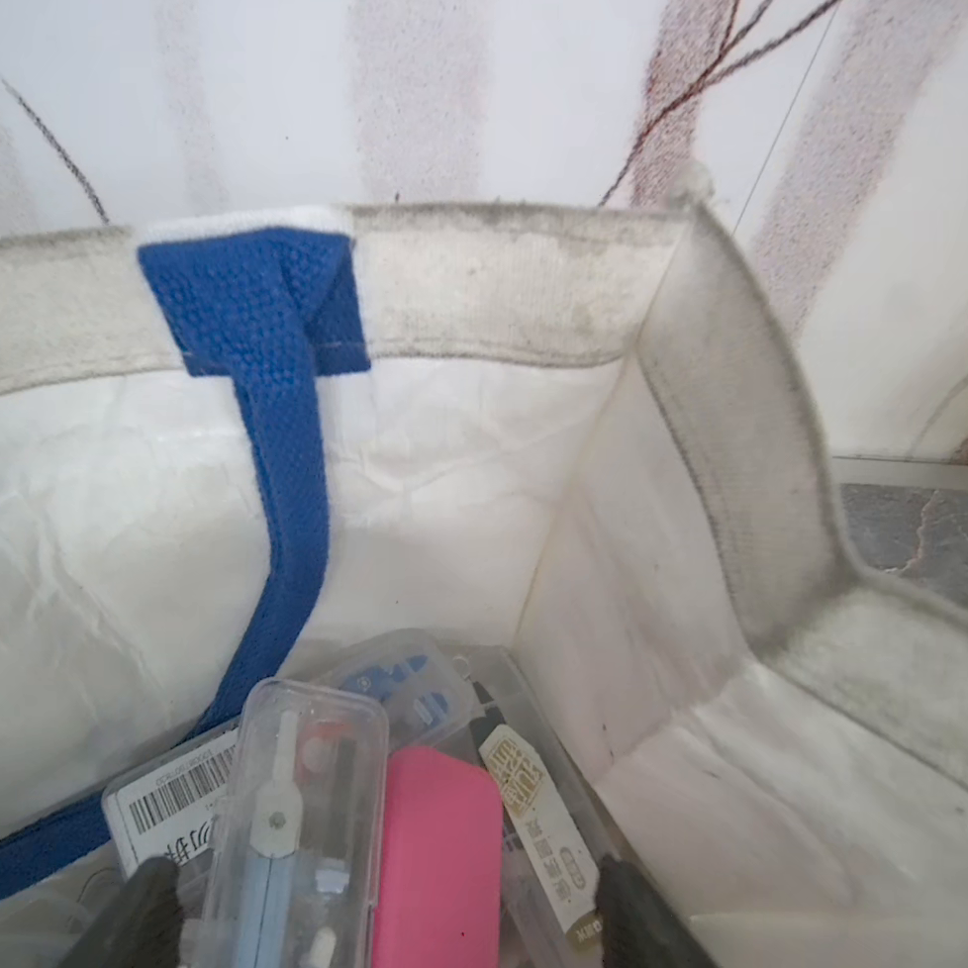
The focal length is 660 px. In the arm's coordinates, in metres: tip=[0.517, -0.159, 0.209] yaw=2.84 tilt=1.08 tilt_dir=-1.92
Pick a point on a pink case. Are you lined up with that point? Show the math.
Pink case: pixel (435, 917)
Spot straight below the gripper: (361, 944)
Error right in the image ≈ 0.022 m
Error up in the image ≈ 0.007 m
Image right, in the arm's axes = (cos(yaw), sin(yaw)) = (cos(2.84), sin(2.84)) = (-0.955, 0.297)
Image up, in the arm's axes = (-sin(yaw), cos(yaw)) = (-0.297, -0.955)
Move = error right × image right + error up × image up = 0.022 × (-0.955, 0.297) + 0.007 × (-0.297, -0.955) = (-0.023, 0.000) m
Goal = tip + move = (0.517, -0.159) + (-0.023, 0.000) = (0.494, -0.159) m
Length of the move = √((-0.023)² + 0.000²) = 0.023 m
Lined up (within 0.02 m)? 0.023 ≥ 0.02, so no
